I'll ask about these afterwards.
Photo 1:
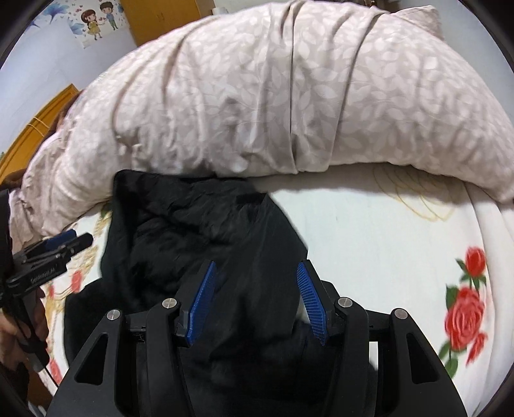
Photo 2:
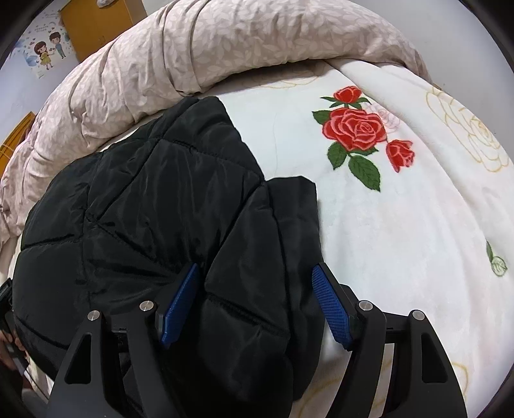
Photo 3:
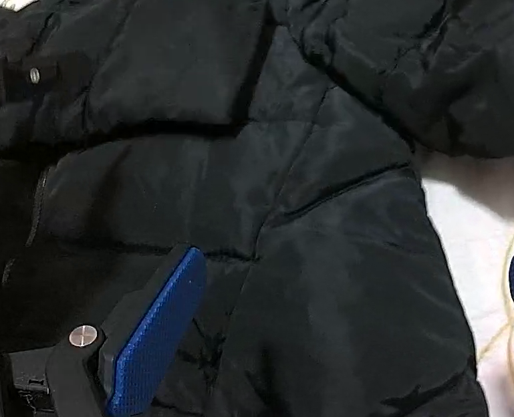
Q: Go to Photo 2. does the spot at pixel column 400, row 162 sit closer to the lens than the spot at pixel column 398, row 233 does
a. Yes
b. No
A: b
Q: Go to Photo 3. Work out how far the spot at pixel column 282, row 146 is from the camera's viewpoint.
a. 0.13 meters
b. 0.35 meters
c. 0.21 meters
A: c
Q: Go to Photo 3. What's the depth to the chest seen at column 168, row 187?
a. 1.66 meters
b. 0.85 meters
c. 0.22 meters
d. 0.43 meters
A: c
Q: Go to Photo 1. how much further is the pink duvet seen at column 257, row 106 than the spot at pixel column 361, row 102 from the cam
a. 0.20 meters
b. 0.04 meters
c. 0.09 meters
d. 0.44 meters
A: b
